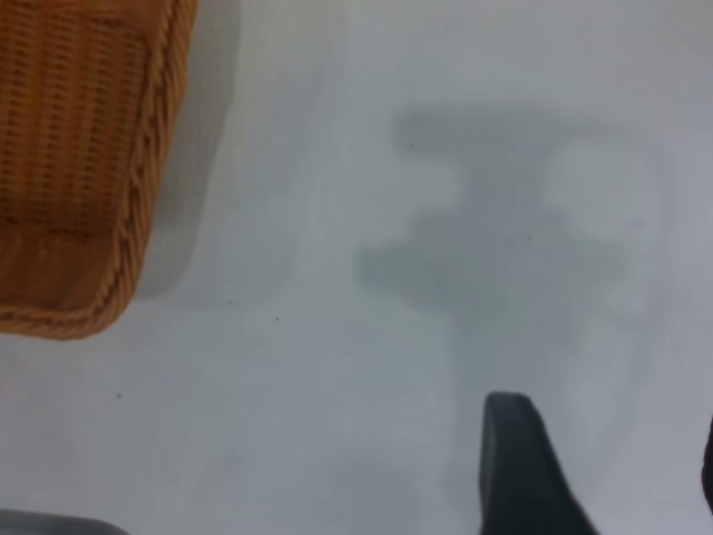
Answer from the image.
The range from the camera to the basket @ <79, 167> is 392 millimeters.
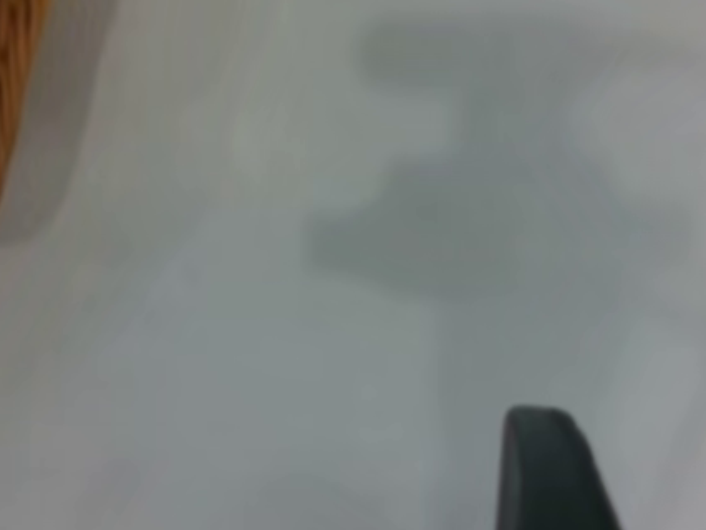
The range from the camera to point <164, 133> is 423 millimeters.
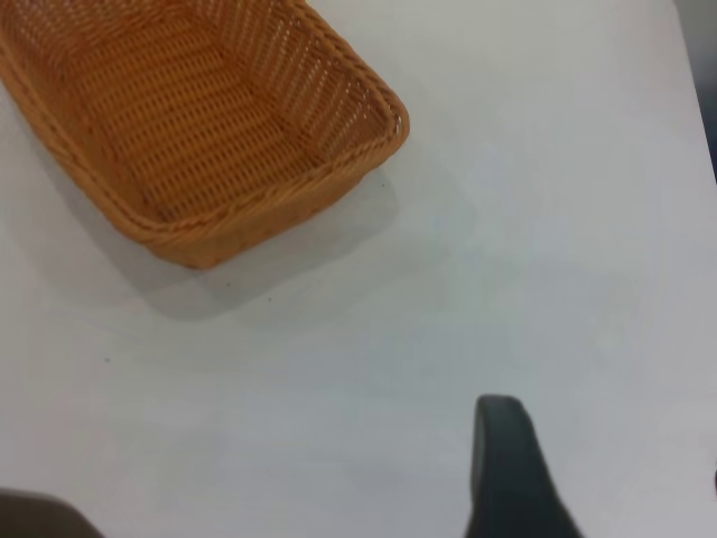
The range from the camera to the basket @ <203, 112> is 533 millimeters.
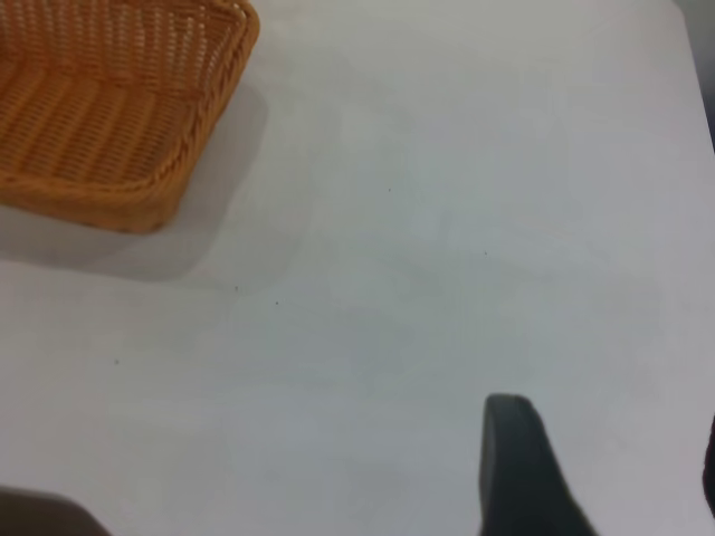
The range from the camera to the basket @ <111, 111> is 524 millimeters.
